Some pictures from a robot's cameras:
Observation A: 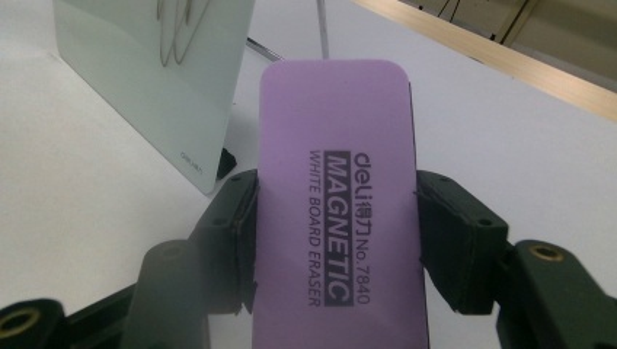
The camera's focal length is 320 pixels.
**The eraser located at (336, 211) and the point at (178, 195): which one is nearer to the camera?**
the eraser located at (336, 211)

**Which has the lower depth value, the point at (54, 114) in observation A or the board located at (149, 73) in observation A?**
the board located at (149, 73) in observation A

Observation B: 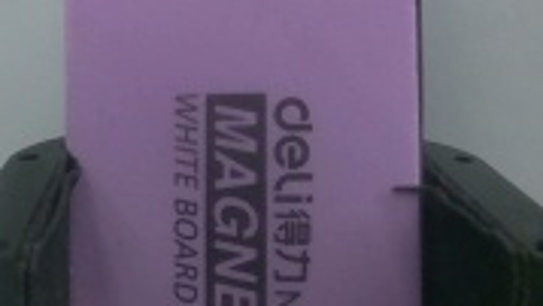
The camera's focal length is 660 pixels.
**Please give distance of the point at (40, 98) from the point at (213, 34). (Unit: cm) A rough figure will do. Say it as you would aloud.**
eight centimetres

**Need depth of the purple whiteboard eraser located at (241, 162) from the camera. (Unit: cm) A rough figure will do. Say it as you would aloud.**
eight centimetres

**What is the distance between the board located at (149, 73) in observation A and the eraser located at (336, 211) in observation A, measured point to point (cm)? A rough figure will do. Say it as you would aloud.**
seventeen centimetres

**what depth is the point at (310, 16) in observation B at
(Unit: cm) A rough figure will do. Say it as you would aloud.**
eight centimetres

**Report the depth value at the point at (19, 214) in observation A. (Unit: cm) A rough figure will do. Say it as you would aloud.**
eighteen centimetres

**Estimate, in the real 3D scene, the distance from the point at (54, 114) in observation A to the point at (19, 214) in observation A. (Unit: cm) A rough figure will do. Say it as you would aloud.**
nine centimetres

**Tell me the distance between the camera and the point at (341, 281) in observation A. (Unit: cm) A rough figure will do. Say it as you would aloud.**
eight centimetres

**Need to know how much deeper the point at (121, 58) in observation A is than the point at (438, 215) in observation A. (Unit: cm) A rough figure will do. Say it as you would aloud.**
fourteen centimetres

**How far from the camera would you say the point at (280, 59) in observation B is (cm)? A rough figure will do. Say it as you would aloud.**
eight centimetres

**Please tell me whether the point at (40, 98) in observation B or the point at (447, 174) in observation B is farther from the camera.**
the point at (40, 98) in observation B

